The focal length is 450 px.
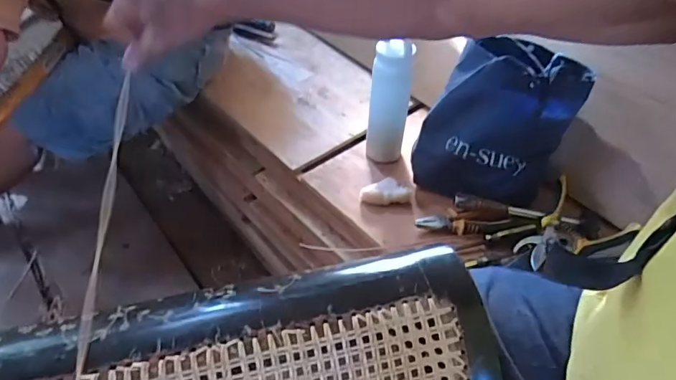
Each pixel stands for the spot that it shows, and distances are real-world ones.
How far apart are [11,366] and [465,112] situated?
611 mm

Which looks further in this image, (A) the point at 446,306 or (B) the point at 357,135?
(B) the point at 357,135

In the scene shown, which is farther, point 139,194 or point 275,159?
point 139,194

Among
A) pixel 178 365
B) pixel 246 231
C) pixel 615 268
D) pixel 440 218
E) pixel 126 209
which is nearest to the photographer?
pixel 615 268

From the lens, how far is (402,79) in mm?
733

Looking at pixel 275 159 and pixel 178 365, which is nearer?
pixel 178 365

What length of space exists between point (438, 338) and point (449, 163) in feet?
1.228

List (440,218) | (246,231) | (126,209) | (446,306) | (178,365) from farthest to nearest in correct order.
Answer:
(126,209)
(246,231)
(440,218)
(446,306)
(178,365)

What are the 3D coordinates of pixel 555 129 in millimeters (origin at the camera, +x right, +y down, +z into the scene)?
(325, -91, 678)

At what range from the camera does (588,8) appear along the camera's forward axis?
29.1 cm

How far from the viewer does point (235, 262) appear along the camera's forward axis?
104.4cm

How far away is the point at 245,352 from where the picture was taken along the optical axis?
38.4 cm

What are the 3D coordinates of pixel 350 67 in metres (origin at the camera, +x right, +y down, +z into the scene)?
(0.028, -0.277, 1.022)

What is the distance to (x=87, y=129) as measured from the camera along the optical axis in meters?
0.879

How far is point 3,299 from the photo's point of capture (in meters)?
0.931

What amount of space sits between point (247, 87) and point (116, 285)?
0.507m

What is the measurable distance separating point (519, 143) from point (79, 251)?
0.972 metres

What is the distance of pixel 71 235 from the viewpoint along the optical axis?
3.547 feet

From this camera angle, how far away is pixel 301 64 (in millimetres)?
1050

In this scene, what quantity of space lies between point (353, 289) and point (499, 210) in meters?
0.386

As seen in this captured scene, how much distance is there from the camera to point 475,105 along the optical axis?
2.196 feet

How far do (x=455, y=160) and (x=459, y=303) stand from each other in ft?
1.000

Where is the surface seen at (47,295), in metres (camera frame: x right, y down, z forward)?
(-0.608, 0.220, 0.948)
